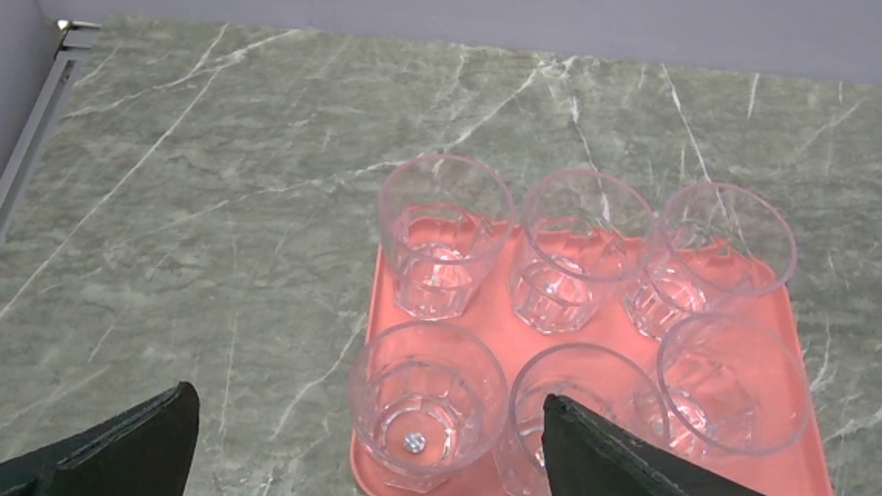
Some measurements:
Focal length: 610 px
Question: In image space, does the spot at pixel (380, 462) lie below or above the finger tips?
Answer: below

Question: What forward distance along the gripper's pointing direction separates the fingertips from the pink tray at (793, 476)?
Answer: 9.9 centimeters

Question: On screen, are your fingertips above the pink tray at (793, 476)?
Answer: yes

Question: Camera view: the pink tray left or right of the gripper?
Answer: right

